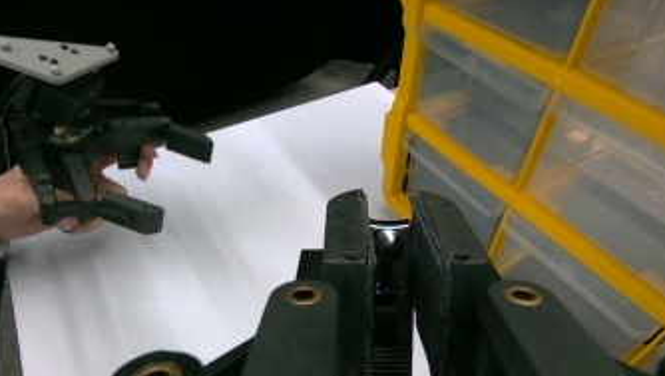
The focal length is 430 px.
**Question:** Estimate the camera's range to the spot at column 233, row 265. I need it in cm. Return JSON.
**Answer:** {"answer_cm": 40.6}

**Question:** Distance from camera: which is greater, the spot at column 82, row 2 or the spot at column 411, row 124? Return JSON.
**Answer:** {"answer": "spot at column 82, row 2"}

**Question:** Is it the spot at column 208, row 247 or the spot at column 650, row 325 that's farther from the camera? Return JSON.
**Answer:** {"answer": "spot at column 208, row 247"}

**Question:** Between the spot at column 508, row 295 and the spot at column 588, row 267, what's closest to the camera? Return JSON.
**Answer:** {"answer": "spot at column 508, row 295"}

